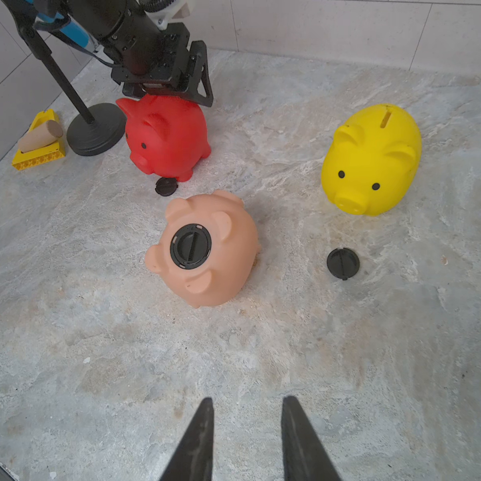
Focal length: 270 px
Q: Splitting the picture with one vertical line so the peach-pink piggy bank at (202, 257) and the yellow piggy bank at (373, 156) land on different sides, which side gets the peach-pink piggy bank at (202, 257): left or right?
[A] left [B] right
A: [A]
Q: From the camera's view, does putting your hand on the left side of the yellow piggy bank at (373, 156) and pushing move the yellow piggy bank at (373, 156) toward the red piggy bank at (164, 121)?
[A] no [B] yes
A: [A]
